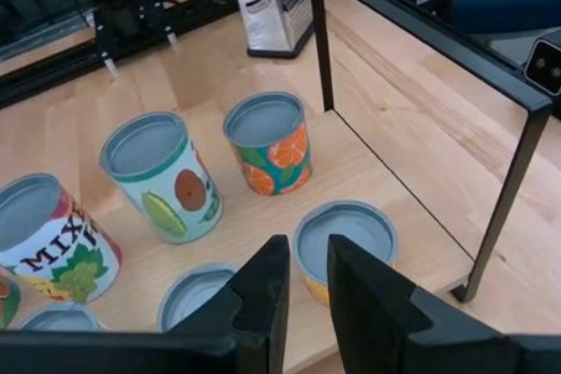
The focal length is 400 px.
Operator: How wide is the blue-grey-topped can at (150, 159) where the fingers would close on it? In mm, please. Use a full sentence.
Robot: The real width of the blue-grey-topped can at (150, 159) is roughly 57 mm.
